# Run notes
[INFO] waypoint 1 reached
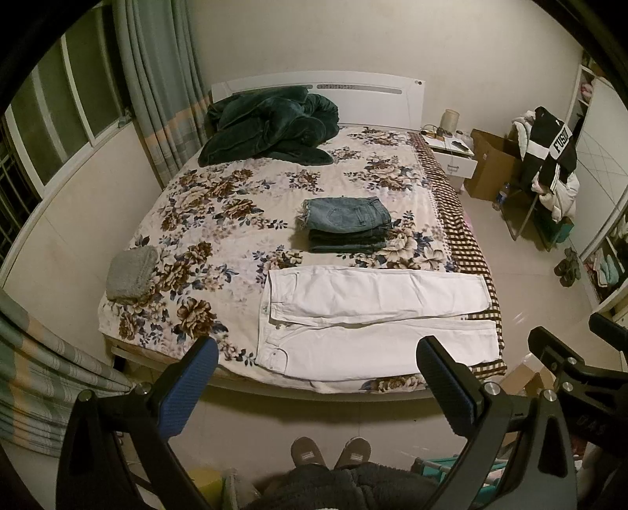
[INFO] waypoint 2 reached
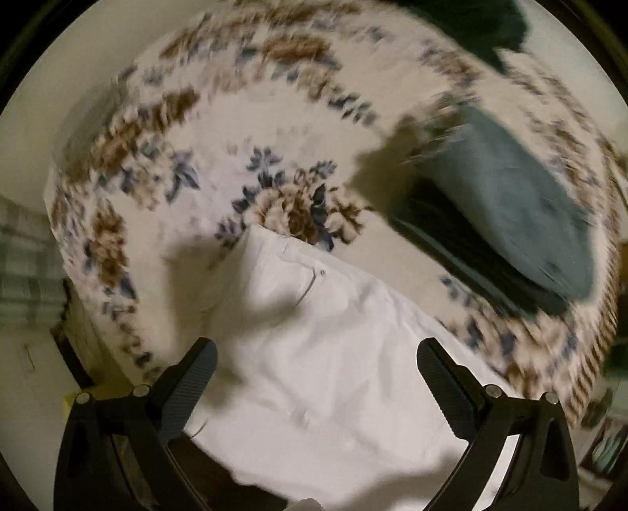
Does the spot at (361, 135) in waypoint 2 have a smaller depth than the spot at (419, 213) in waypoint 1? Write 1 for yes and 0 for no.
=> 1
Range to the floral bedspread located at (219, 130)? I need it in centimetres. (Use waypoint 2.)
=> 40.1
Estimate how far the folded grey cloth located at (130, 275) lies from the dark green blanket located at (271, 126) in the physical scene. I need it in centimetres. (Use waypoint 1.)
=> 121.6
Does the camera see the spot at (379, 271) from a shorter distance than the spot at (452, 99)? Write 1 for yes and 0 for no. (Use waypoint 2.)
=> 1
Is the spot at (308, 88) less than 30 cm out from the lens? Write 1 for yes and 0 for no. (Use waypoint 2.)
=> 0
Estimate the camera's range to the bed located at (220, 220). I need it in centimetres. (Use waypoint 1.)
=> 115.0
